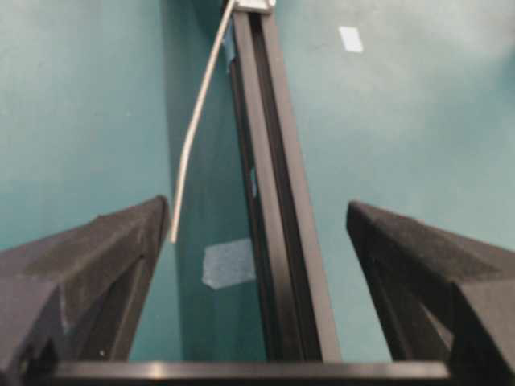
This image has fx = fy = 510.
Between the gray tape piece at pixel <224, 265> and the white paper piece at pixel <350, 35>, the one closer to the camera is the gray tape piece.
